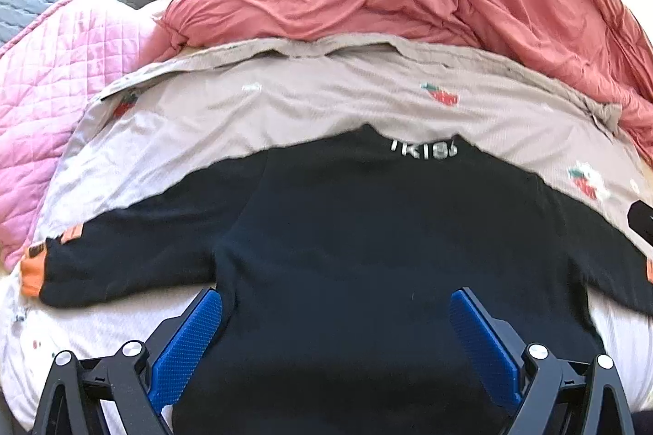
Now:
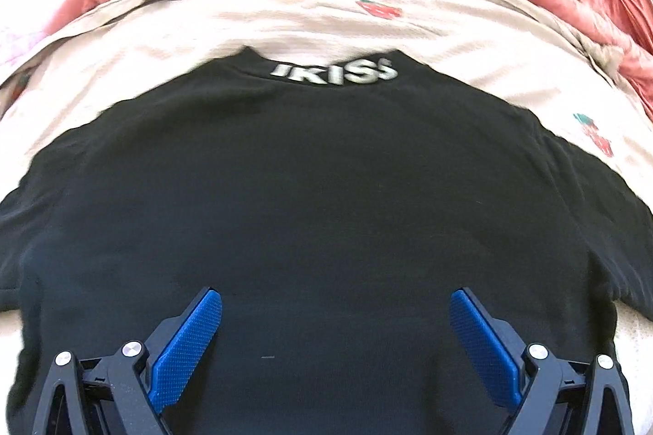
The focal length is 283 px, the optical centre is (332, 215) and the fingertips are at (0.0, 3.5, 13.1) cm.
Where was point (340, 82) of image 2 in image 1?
[428, 157]
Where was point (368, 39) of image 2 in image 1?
[437, 121]
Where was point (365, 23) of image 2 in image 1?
[434, 108]
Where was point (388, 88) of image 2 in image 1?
[452, 161]
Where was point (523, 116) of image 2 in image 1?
[532, 177]
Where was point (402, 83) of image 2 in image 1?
[461, 158]
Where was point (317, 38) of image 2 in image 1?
[407, 120]
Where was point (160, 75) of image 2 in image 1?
[298, 131]
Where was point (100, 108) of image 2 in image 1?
[250, 147]
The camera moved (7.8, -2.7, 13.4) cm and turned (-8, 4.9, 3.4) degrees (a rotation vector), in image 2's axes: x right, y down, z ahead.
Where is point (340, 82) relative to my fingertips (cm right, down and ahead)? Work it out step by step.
Same point in image 1: (428, 157)
Lens distortion: too large to triangulate
Depth by eye ~ 18.8 cm
Right of the camera ~ 0.6 cm
Down from the camera ~ -9.7 cm
Offset = (right, down, depth) - fingertips = (0.6, -9.7, 18.8) - (0.0, 3.5, 13.1) = (0.6, -13.2, 5.7) cm
Would closing now pinch that exact spot? no
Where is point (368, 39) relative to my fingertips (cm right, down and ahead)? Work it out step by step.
Same point in image 1: (437, 121)
Lens distortion: too large to triangulate
Depth by eye ~ 22.6 cm
Right of the camera ~ 3.4 cm
Down from the camera ~ -16.4 cm
Offset = (right, down, depth) - fingertips = (3.4, -16.4, 22.6) - (0.0, 3.5, 13.1) = (3.4, -19.9, 9.5) cm
Would closing now pinch that exact spot? no
